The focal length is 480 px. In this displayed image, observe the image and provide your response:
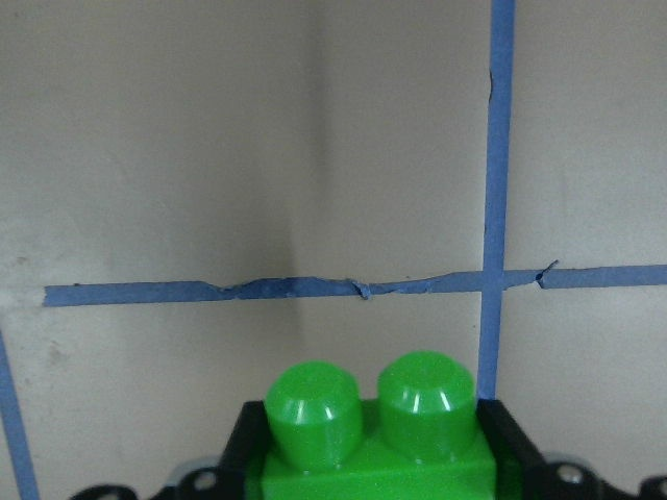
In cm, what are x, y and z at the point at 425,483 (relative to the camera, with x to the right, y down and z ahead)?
(2.3, 6.0, 12.5)

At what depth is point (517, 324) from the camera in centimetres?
23.7

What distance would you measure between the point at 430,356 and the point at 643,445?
0.649ft

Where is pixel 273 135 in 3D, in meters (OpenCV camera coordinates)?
(-0.027, -0.049, 0.209)

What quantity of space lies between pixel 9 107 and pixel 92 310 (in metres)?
0.094

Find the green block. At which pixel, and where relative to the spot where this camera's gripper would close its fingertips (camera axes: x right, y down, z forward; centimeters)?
(370, 458), offset (-0.3, -0.2, -3.2)

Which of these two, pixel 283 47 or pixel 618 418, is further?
pixel 618 418

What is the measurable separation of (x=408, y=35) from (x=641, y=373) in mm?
203

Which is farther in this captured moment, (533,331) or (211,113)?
(533,331)

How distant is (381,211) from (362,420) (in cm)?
10.7

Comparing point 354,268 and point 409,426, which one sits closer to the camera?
point 409,426

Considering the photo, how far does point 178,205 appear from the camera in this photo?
0.215 m

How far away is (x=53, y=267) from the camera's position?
22.1 centimetres

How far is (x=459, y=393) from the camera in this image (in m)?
0.126

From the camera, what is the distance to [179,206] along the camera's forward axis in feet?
0.707

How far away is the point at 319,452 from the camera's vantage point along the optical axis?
125 millimetres

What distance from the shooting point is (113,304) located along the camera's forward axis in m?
0.226

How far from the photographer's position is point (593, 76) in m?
0.208
